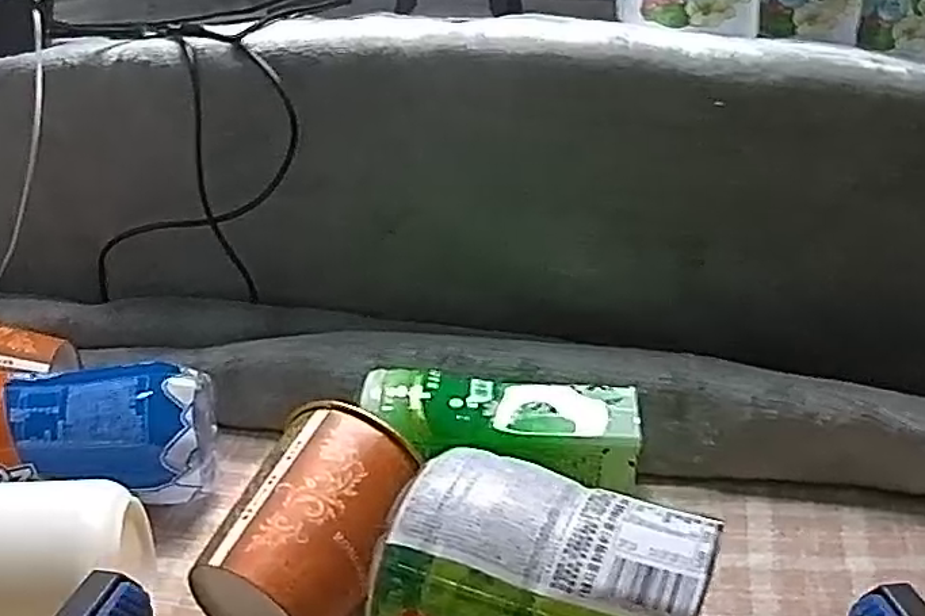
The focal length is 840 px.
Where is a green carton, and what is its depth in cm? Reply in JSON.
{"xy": [574, 429], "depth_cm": 33.2}
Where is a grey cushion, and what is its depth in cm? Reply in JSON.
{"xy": [763, 203], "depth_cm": 37.7}
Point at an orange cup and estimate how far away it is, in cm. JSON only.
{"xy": [289, 565], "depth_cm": 26.6}
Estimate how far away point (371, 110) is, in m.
0.389
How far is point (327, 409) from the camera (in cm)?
31.6
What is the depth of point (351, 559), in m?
0.282
